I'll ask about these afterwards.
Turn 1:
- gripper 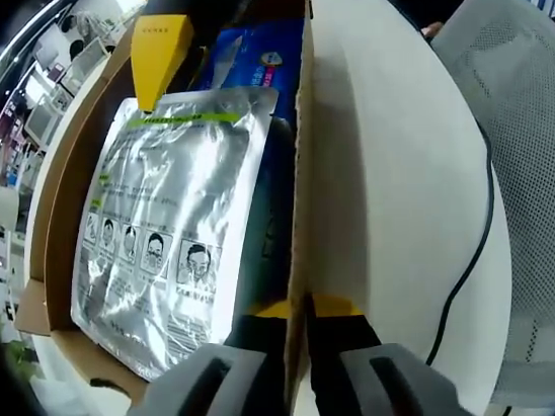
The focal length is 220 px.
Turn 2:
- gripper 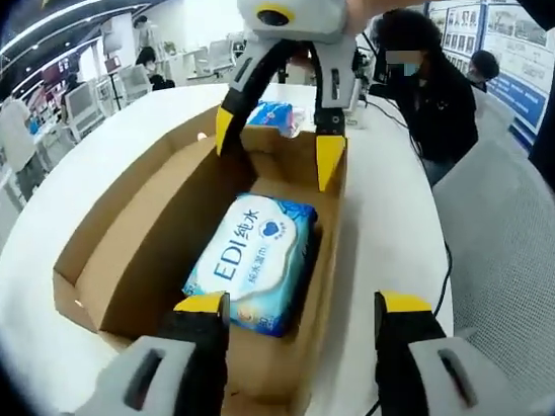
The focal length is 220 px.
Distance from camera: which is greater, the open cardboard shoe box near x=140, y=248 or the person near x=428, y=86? person
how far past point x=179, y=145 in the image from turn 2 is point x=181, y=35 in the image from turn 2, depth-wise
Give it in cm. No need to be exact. 286
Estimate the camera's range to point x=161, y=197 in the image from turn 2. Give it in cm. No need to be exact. 20
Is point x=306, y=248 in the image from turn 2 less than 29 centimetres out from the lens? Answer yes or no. yes
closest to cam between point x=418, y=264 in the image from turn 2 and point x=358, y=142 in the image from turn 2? point x=418, y=264 in the image from turn 2
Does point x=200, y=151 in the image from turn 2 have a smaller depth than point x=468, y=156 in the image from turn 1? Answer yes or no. no
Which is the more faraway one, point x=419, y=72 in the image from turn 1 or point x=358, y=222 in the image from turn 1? point x=419, y=72 in the image from turn 1
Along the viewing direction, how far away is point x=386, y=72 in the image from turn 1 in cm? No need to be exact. 15
